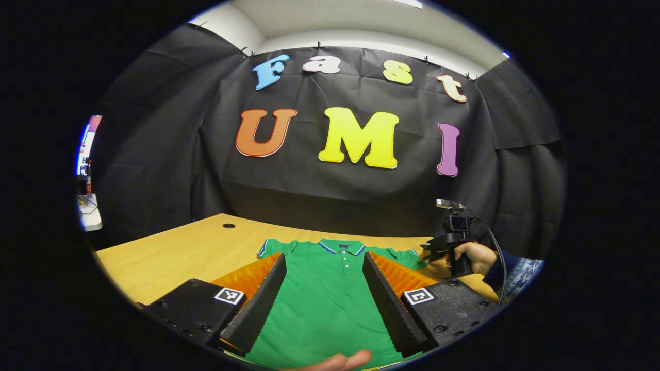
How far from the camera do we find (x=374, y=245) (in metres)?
0.56

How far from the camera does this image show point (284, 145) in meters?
0.69

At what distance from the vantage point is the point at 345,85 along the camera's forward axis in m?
0.68

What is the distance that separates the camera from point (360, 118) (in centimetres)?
67.2

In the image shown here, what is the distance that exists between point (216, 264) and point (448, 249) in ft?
1.77

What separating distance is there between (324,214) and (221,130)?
0.71 m

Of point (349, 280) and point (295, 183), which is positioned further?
point (295, 183)

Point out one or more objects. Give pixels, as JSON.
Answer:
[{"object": "wooden table", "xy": [170, 252]}]

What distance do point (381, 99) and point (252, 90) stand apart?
715 millimetres

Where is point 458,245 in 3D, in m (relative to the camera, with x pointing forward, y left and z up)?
(0.250, -0.275, -0.133)

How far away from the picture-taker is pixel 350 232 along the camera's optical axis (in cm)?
69.9

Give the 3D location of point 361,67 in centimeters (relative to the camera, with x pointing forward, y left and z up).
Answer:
(68.0, -19.1, 80.3)

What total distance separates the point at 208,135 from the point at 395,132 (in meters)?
0.93

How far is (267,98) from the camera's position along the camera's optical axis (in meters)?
0.71

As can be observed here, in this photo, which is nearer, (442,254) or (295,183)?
(442,254)

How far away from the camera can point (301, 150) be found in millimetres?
686

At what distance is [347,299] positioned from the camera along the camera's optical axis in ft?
0.82
